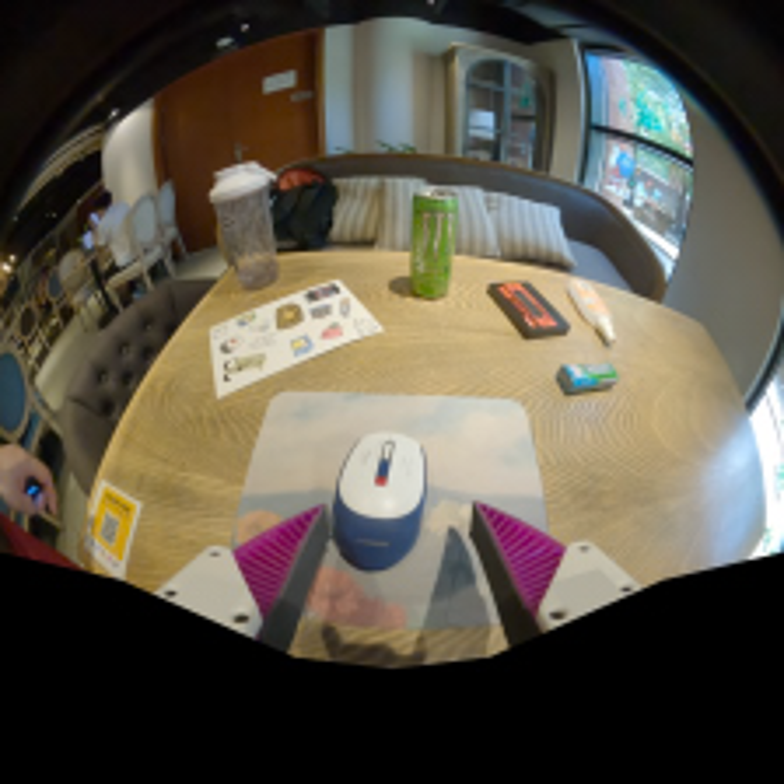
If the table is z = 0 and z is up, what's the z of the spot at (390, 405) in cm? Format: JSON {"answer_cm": 0.0}
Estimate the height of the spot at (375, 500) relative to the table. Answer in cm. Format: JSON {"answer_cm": 4.6}
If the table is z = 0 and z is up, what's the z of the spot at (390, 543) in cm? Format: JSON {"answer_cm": 3.4}
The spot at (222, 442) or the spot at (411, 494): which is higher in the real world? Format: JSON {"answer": "spot at (411, 494)"}
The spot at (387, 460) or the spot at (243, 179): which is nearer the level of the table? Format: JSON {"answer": "spot at (387, 460)"}
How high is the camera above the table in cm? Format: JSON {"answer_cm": 24.0}
